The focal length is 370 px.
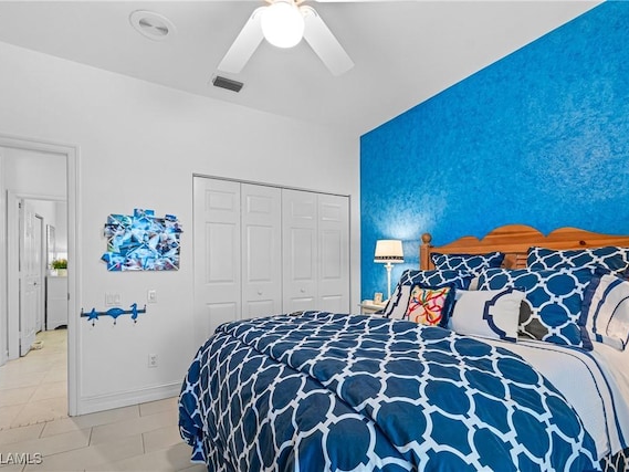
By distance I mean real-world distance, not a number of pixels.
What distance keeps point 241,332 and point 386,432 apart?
4.07 feet

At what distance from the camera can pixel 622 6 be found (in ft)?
7.25

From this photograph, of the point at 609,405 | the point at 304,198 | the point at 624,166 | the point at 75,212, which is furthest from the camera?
the point at 304,198

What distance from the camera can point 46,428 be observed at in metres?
2.65

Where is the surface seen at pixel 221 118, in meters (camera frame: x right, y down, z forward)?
(-0.91, -1.15, 3.64)

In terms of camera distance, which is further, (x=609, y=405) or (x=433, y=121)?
(x=433, y=121)

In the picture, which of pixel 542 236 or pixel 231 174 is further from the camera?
pixel 231 174

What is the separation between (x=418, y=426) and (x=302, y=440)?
13.2 inches

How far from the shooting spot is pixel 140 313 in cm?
318

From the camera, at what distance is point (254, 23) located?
1.99m

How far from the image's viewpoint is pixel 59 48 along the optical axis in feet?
9.16

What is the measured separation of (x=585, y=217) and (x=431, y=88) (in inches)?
68.3

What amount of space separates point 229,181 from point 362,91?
5.11 feet

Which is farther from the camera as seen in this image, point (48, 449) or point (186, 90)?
point (186, 90)

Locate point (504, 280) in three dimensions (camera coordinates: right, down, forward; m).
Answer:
(1.15, 0.27, 2.21)

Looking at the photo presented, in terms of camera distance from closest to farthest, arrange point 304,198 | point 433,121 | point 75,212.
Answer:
point 75,212 < point 433,121 < point 304,198

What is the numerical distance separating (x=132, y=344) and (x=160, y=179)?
1.44 meters

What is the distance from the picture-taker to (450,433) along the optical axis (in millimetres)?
1022

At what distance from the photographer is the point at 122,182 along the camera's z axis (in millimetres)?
3144

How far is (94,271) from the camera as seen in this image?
3.01 meters

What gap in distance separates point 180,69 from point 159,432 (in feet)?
9.16

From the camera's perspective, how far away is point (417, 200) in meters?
3.70

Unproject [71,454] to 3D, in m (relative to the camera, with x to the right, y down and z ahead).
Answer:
(-1.50, 1.35, 2.29)
